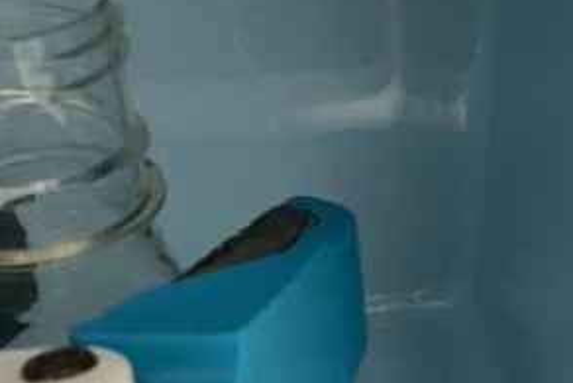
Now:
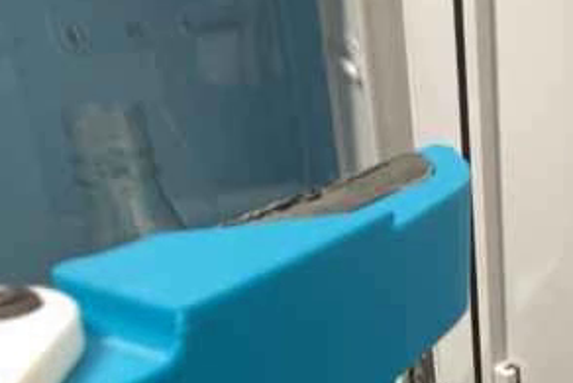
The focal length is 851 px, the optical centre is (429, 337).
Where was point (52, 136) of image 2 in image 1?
out of view
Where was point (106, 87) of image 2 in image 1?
out of view
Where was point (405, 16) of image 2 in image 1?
out of view
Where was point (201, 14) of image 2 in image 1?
out of view
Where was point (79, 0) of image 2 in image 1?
out of view
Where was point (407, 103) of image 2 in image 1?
out of view
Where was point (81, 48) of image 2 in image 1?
out of view
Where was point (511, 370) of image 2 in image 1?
out of view
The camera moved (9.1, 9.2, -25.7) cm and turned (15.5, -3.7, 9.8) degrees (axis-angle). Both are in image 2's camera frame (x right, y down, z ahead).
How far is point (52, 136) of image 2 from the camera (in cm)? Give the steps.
Same point in image 1: out of view, so can't triangulate
Depth by eye ≈ 48.2 cm
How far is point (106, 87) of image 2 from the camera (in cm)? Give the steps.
Same point in image 1: out of view, so can't triangulate
Depth by eye ≈ 48.2 cm
